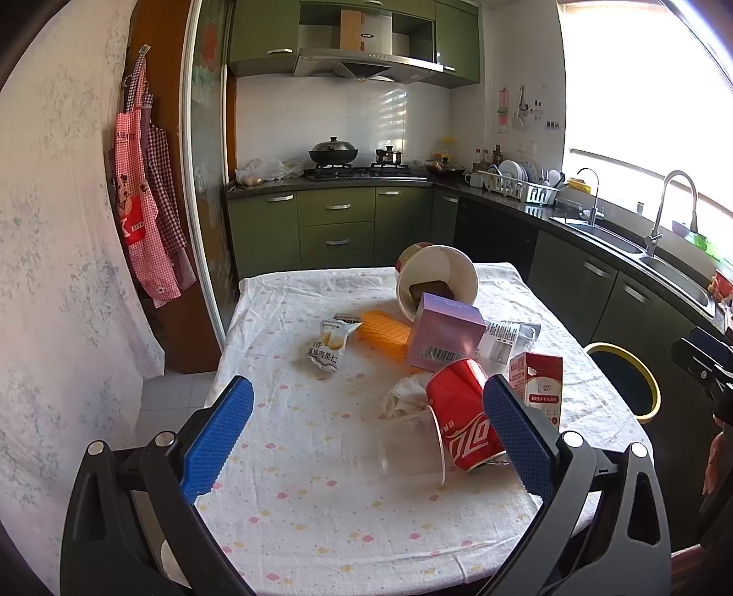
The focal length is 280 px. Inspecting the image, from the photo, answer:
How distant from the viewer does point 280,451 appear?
25.3cm

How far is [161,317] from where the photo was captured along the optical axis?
1.00 m

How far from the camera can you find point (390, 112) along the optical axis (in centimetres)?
179.7

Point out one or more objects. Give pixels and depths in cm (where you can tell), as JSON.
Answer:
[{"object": "orange packet", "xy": [385, 337], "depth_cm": 38.5}, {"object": "snack wrapper", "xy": [328, 349], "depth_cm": 36.2}, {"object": "cloth-covered table", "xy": [321, 527], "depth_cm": 18.5}, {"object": "crumpled tissue", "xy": [406, 397], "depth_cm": 29.1}, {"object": "red cola can", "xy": [461, 424], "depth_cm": 23.7}, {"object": "clear plastic cup", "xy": [394, 452]}]

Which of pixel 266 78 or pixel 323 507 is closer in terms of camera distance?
pixel 323 507

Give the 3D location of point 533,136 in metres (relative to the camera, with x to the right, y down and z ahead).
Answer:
(1.078, -1.049, 1.318)

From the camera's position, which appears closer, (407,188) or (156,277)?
(156,277)

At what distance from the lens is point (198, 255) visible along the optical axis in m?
0.91

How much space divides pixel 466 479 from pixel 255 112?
217.0 centimetres

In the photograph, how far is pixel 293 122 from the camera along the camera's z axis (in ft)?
5.43

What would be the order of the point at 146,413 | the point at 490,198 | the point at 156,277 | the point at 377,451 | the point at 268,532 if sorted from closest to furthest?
the point at 268,532, the point at 377,451, the point at 156,277, the point at 146,413, the point at 490,198

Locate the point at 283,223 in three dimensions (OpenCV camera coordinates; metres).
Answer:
(-0.457, -0.450, 1.522)

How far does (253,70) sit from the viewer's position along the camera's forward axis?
130.0 centimetres

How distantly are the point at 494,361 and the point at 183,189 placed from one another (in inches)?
40.52

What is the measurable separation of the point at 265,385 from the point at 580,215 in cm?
157.3

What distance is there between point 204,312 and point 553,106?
217.5cm

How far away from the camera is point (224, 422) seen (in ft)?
0.28

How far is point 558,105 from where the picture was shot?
105.2cm
